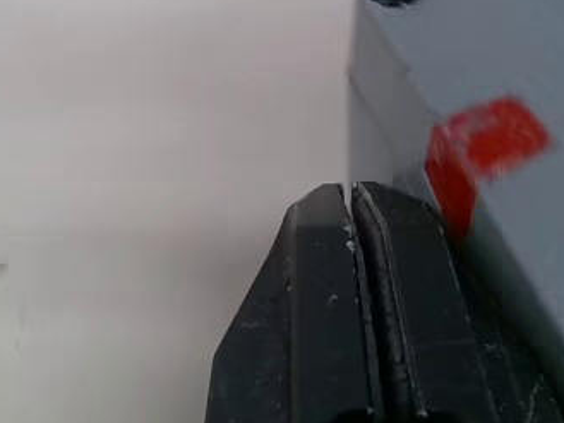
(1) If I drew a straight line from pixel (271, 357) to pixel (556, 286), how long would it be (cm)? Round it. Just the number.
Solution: 3
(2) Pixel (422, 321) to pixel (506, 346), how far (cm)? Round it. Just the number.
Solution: 1
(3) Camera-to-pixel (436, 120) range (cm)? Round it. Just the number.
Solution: 8
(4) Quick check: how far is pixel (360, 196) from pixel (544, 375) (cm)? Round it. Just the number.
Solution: 3
